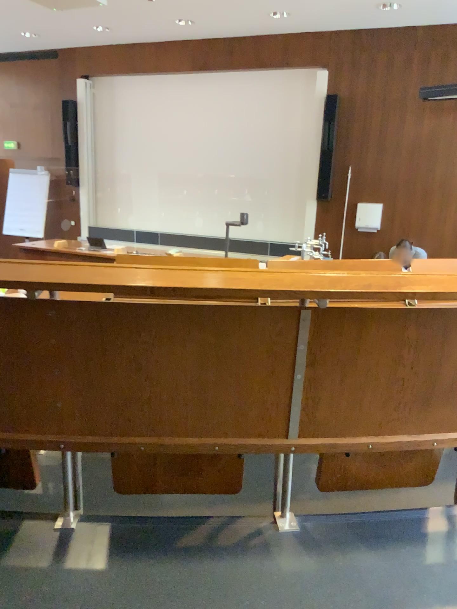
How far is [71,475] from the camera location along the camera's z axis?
65.0 inches

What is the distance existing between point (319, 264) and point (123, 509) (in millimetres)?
1096

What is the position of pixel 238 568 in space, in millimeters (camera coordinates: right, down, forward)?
(28, 716, 1345)

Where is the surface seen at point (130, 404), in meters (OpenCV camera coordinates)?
(-0.27, 0.30, 1.41)

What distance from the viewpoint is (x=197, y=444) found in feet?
4.74

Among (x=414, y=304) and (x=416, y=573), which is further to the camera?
(x=416, y=573)

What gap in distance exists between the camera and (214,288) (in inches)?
46.4

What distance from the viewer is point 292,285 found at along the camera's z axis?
1202 millimetres

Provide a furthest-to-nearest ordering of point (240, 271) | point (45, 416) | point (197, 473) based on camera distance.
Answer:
point (197, 473) → point (45, 416) → point (240, 271)

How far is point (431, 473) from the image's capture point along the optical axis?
178 centimetres

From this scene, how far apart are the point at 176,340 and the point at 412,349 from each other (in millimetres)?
660

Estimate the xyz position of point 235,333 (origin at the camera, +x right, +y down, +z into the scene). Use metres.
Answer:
(0.02, 0.09, 1.35)

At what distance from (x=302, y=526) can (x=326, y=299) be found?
735mm

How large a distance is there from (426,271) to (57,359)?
1000 mm

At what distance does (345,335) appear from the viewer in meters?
1.38

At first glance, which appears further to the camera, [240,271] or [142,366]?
[142,366]

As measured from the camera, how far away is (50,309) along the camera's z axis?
1320 mm

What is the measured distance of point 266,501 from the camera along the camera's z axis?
1.95 m

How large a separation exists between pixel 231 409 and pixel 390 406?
47 centimetres

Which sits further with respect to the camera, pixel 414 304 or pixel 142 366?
pixel 142 366

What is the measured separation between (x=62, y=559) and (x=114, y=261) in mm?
808

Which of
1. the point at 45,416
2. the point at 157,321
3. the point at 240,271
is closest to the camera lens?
the point at 240,271

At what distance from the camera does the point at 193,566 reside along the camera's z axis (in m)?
1.34
